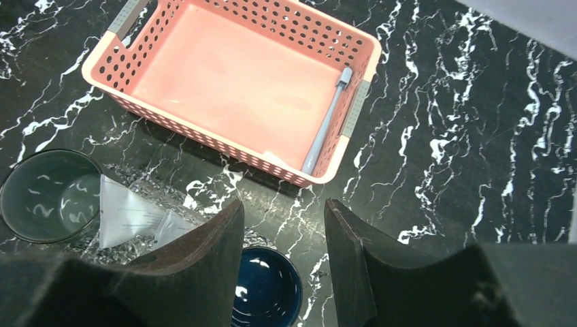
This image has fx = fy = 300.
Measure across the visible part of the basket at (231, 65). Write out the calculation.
True size ~ 29.7 cm
Opposite edges: (118, 14), (356, 119)
Size in pixels = sqrt((356 - 118)**2 + (119 - 14)**2) = 260 px
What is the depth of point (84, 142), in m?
0.373
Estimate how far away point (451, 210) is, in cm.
42.4
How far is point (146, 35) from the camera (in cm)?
37.8
